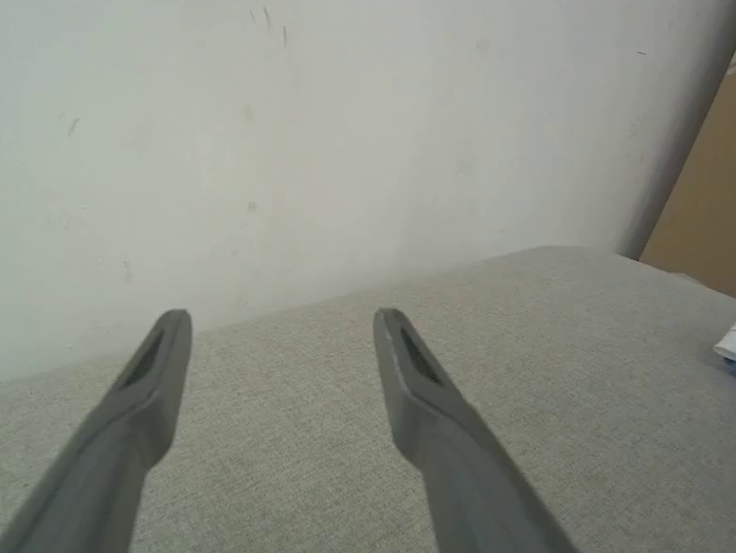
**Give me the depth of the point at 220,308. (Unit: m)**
about 0.477 m

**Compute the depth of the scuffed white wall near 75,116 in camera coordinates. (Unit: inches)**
about 12.3 in

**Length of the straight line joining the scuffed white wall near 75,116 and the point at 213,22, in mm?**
about 129 mm

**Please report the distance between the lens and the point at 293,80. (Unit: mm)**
about 412 mm

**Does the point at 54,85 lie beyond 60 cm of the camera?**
no

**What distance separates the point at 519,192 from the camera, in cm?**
about 72.8 cm

